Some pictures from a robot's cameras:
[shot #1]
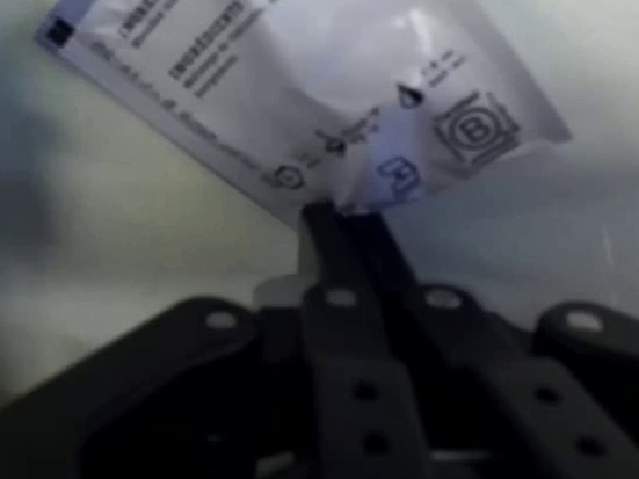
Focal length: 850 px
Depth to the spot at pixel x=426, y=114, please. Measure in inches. 6.1
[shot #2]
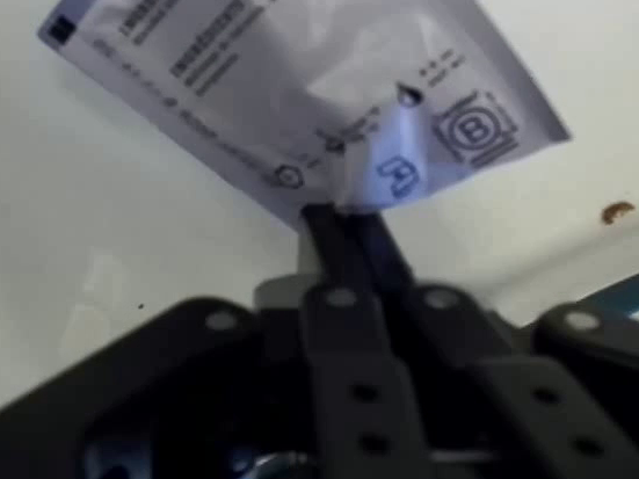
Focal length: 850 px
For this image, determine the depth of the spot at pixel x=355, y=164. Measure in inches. 6.3
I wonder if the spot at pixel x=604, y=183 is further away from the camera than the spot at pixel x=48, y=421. Yes
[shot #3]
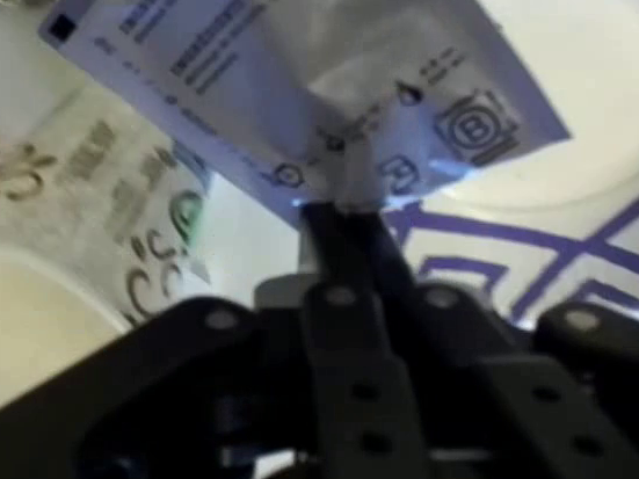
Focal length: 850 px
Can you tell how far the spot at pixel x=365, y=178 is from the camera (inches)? 6.3
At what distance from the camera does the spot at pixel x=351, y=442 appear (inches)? 3.6
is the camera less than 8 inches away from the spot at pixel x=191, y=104 Yes
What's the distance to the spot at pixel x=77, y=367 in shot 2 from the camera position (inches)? 4.2
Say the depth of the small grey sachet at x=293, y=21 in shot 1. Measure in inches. 5.8
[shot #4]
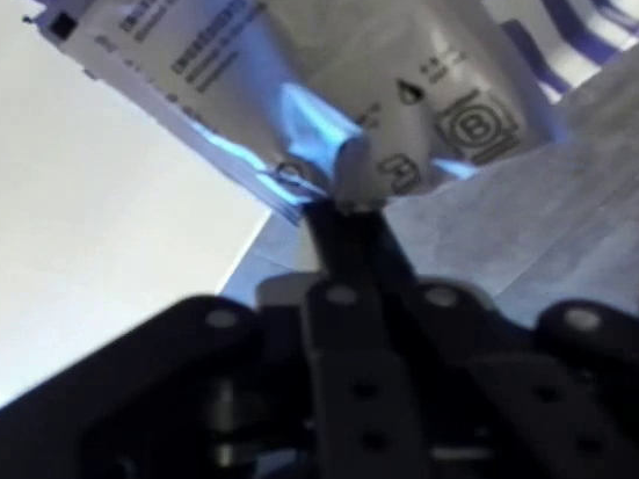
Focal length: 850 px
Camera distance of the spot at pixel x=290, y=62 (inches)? 5.8
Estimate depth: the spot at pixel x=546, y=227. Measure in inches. 59.6
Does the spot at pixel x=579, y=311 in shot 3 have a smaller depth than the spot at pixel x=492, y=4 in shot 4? Yes
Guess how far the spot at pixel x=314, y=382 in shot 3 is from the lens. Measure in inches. 4.0
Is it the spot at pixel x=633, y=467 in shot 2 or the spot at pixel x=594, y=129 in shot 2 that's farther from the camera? spot at pixel x=594, y=129 in shot 2
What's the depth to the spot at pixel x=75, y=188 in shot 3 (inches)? 9.1
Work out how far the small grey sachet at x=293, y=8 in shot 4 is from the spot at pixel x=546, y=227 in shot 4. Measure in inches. 56.0
